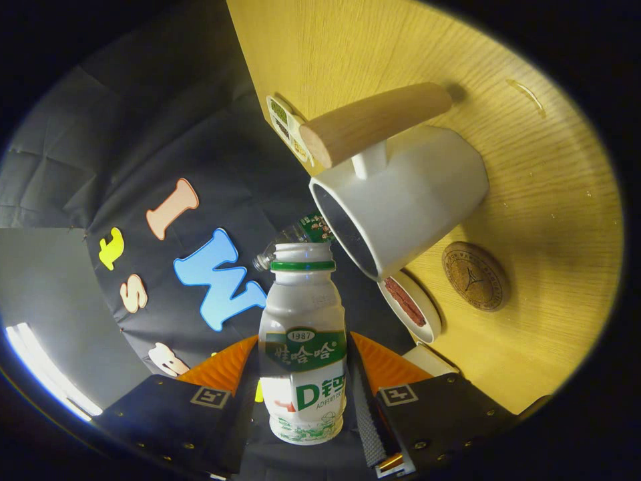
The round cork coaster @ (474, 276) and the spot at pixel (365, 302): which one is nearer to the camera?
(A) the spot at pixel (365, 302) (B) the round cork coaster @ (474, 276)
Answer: B
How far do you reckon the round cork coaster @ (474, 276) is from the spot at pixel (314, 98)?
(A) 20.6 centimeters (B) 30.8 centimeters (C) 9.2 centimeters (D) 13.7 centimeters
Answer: B
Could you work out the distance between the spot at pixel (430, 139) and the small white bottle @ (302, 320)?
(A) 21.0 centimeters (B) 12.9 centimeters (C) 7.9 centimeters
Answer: B
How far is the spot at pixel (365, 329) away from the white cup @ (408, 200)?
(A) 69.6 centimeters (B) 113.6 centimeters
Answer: A
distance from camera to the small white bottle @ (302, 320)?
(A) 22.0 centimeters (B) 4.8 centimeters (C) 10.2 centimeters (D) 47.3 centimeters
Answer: C
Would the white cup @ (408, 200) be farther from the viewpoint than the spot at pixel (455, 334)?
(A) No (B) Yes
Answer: A
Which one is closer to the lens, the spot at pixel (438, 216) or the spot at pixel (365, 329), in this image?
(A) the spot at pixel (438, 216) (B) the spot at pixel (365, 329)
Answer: A
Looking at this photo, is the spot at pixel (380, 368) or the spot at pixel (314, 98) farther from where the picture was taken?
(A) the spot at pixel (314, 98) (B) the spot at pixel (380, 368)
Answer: A
